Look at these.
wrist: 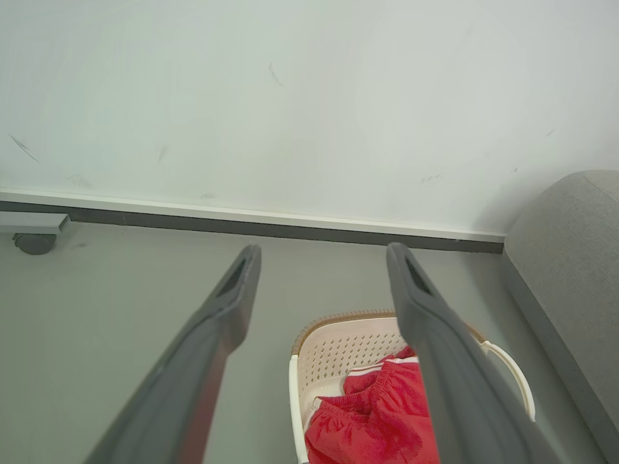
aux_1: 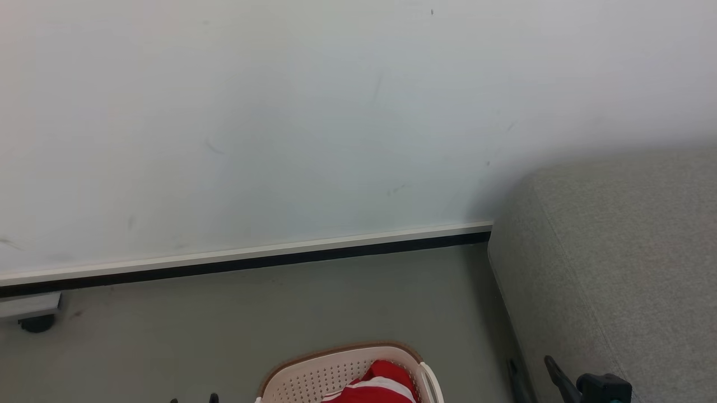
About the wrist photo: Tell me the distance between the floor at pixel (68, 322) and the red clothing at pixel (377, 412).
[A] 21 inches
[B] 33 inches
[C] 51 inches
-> A
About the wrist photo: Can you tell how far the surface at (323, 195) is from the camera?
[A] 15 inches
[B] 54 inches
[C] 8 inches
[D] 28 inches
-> D
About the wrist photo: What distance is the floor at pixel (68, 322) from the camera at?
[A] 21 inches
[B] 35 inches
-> A
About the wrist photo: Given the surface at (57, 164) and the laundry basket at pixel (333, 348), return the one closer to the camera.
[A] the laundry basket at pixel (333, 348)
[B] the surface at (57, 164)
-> A
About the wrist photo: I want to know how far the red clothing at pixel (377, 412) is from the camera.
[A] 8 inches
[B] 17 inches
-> B
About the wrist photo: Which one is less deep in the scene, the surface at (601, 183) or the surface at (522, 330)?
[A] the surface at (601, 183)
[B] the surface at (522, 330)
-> A
